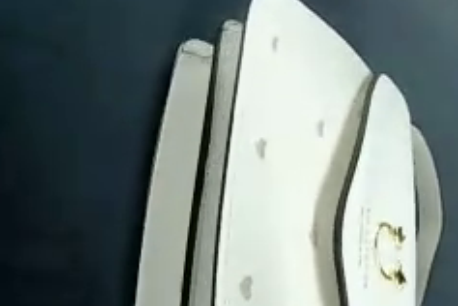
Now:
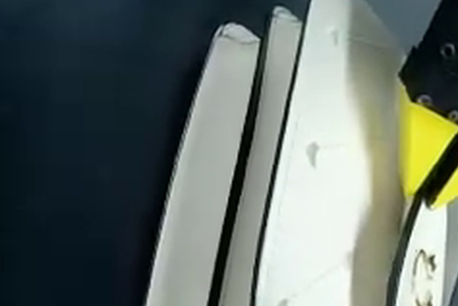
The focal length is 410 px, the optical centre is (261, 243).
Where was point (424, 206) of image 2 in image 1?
moved
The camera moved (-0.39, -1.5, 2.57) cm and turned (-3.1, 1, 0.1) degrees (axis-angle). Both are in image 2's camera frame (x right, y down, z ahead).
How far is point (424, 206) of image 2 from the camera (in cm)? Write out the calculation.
Match in image 1: it moved, so can't triangulate
Depth by eye: about 15.4 cm
